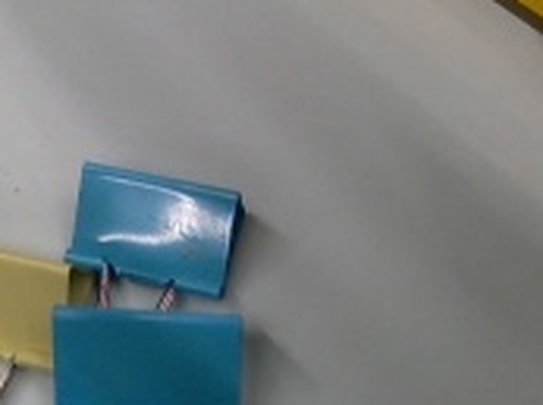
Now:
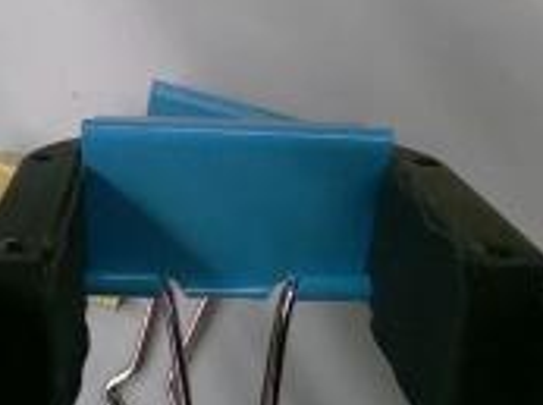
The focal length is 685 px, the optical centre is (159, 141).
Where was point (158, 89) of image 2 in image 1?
[89, 171]
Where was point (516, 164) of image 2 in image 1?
[402, 218]
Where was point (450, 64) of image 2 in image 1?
[339, 141]
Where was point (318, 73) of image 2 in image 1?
[229, 156]
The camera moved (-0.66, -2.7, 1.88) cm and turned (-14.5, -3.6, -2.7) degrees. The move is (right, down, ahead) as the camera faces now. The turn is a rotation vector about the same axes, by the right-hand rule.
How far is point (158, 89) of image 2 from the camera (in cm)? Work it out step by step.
Match in image 1: (89, 171)
Lens distortion: small
Without the rotation = (89, 171) rotated by (14.5, 3.6, 2.7) degrees = (134, -7)
Shift in y = -7 - 89 = -96 px
Pixels from centre = -7 - 141 = -148 px
Depth = (focal length × move down - pixels from centre × move ahead) / shift = (685 × (-2.7) - (-148) × 1.88) / (-96) = (-1849.5 - (-278.24)) / (-96) = -1571.26 / (-96) = 16.4 cm
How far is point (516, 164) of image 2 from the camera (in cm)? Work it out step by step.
Match in image 1: (402, 218)
Lens distortion: small
Without the rotation = (402, 218) rotated by (14.5, 3.6, 2.7) degrees = (452, 56)
Shift in y = 56 - 164 = -108 px
Pixels from centre = 56 - 141 = -85 px
Depth = (focal length × move down - pixels from centre × move ahead) / shift = (685 × (-2.7) - (-85) × 1.88) / (-108) = (-1849.5 - (-159.8)) / (-108) = -1689.7 / (-108) = 15.6 cm
